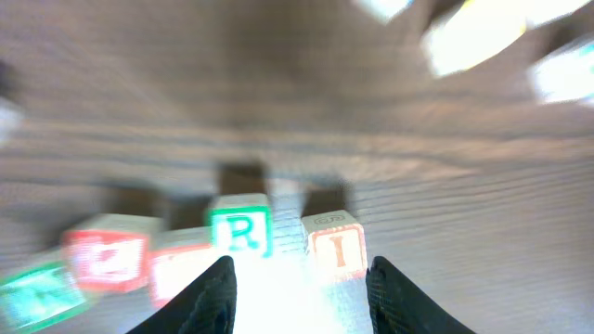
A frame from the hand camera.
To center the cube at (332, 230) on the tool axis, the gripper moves 1.8 centimeters right and 2.4 centimeters down.
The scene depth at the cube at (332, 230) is 15.2 centimeters.
